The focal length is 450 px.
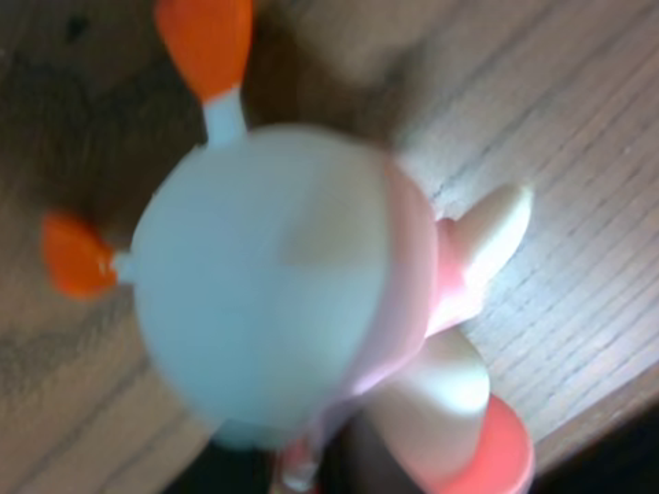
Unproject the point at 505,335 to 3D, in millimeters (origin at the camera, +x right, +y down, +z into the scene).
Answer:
(49, 25, 129)

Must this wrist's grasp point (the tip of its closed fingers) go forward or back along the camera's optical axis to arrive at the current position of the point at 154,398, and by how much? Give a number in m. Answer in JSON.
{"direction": "forward", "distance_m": 0.030}

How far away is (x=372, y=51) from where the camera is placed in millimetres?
85

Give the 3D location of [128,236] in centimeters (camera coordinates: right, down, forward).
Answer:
(-4.6, -0.2, 9.7)

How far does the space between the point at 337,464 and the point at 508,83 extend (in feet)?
0.26

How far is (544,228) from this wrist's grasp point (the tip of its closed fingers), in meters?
0.07

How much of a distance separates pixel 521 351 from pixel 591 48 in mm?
81

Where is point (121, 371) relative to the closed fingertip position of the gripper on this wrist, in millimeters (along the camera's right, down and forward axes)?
(-49, 0, 23)

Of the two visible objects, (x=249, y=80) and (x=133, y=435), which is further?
(x=133, y=435)

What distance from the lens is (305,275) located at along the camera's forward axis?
72mm

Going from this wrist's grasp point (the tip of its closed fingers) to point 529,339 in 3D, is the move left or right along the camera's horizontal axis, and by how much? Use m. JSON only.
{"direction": "right", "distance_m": 0.064}

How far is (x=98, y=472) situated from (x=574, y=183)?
16.1 centimetres

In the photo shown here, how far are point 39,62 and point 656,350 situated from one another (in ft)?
0.58

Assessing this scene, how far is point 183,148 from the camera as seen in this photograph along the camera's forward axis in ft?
0.29

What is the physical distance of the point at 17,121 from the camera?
81 mm

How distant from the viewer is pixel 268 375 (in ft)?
0.24

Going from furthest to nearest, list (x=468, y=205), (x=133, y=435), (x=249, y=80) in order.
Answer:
(x=133, y=435) → (x=468, y=205) → (x=249, y=80)

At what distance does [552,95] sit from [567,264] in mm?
45

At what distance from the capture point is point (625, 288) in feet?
0.41

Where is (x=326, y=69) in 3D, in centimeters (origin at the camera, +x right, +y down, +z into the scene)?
(-0.1, -3.4, 8.5)

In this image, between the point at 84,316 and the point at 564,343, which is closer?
the point at 84,316

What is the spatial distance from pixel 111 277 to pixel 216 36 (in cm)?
5.6

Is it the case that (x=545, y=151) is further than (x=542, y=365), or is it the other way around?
(x=542, y=365)

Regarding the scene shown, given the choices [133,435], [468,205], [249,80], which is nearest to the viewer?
[249,80]

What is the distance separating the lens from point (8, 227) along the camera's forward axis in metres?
0.09

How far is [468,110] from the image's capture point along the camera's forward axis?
0.307 feet

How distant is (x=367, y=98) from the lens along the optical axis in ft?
0.29
